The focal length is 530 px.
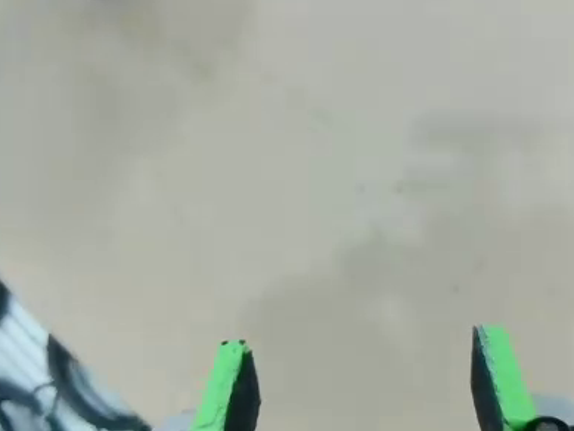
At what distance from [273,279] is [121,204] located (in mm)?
138

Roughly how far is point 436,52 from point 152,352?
0.32 meters

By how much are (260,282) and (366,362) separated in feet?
0.33

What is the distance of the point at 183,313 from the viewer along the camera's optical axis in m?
0.41

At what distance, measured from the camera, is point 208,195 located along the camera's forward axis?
39.9 centimetres

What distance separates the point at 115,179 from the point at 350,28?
8.47 inches

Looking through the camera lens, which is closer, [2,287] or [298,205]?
[298,205]

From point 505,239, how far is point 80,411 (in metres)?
0.54

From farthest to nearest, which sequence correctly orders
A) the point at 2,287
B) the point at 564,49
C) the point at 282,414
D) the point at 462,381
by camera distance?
the point at 2,287 → the point at 282,414 → the point at 462,381 → the point at 564,49

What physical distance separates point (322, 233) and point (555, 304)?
17.8 cm

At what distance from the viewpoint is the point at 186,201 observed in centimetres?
40.4

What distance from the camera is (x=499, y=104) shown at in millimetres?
343

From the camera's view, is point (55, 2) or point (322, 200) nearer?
point (322, 200)

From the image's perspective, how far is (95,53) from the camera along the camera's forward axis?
1.349 ft

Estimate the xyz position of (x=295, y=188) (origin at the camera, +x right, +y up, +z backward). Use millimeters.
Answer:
(6, 20, -383)

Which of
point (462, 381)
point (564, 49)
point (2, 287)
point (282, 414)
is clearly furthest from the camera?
point (2, 287)

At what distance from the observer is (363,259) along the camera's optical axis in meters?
0.38

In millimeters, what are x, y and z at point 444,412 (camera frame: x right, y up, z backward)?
(118, -150, -375)

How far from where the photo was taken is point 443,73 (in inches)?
13.78

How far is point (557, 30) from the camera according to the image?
32.7 cm

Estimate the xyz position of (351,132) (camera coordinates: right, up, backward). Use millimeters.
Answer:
(45, 59, -369)

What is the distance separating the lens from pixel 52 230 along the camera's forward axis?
43.7 cm
